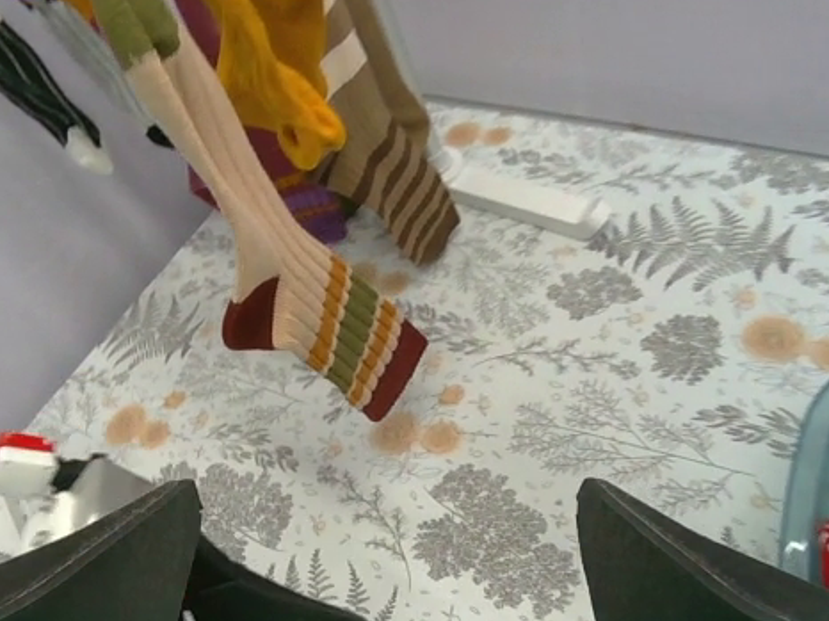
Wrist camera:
Q1. How far must the arm move sideways so the gripper is aligned with the brown sock at pixel x=381, y=168?
A1. 0.8 cm left.

Q2. How far forward of the tool tip is the brown sock at pixel x=381, y=168, along the tool axis?
A2. 39.8 cm.

